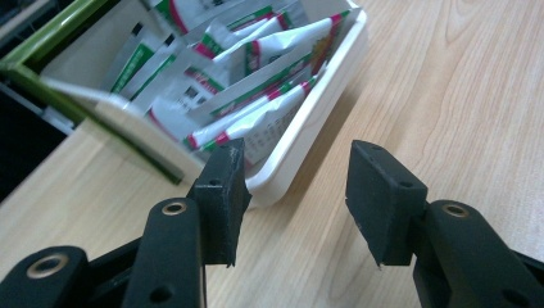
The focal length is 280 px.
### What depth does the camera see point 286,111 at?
13.7 centimeters.

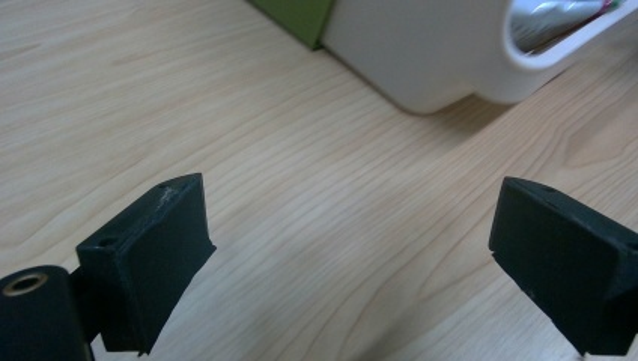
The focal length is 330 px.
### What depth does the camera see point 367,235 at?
14.0 centimeters.

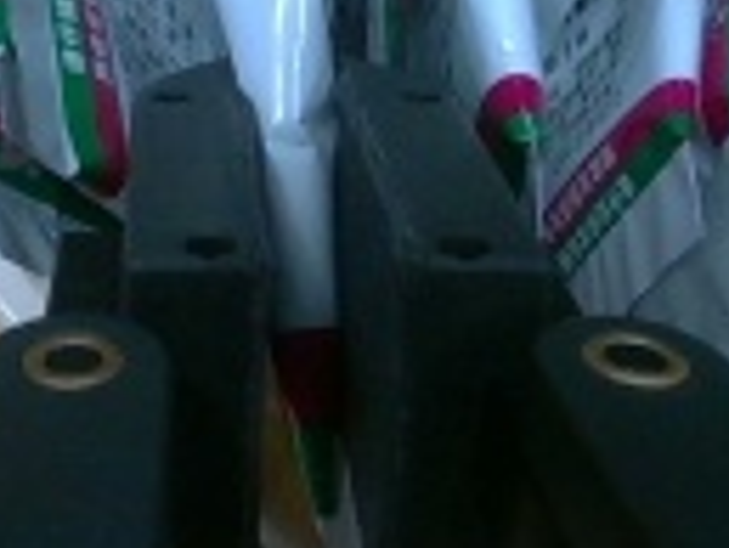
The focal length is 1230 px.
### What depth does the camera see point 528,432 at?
7.6 centimeters.

